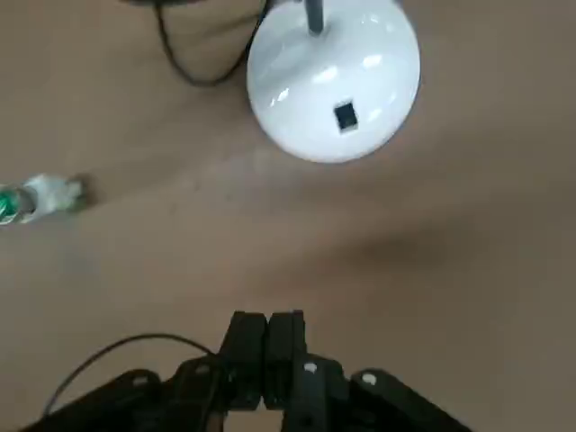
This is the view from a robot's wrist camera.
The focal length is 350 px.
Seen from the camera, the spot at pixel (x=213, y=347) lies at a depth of 353 mm.
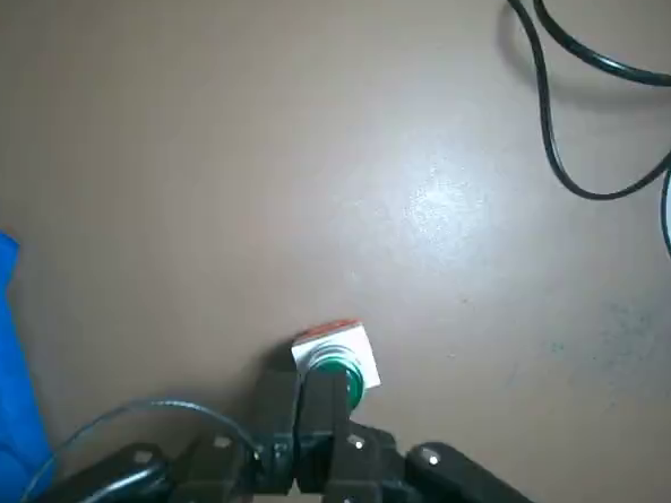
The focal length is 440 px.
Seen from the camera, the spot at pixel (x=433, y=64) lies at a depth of 251 mm.
